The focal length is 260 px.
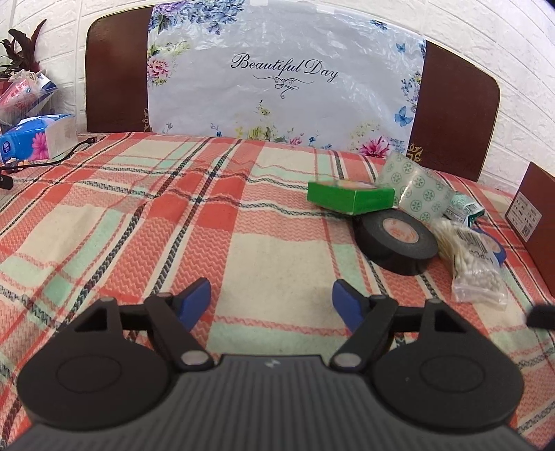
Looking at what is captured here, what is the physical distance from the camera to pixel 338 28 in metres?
0.305

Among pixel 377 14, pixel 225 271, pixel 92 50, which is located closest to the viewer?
pixel 225 271

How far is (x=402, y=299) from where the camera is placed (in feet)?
0.506

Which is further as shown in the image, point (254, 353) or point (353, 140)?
point (353, 140)

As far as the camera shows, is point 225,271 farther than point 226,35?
No

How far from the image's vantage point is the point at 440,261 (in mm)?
193

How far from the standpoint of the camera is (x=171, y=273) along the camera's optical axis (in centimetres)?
15.7

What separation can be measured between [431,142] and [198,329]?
469mm

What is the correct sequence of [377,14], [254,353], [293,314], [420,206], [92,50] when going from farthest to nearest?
[92,50], [377,14], [420,206], [293,314], [254,353]

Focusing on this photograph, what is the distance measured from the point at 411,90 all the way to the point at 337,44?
145 mm

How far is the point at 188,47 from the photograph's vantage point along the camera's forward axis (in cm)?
32.9

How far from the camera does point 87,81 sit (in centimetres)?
36.0

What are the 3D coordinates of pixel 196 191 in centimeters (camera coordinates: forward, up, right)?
(24.0, 3.1, -7.0)

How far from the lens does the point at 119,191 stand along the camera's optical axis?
225mm

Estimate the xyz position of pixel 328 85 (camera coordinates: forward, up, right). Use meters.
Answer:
(0.357, 0.215, 0.091)

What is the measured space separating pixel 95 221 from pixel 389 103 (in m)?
0.436

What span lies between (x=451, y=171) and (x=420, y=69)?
20.8cm

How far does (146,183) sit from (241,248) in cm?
13.6

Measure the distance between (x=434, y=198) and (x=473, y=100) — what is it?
0.320 meters

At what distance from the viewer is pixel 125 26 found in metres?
0.303

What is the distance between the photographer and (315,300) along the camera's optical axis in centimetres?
15.1

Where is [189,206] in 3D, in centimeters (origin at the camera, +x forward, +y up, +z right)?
(21.8, 1.4, -7.0)
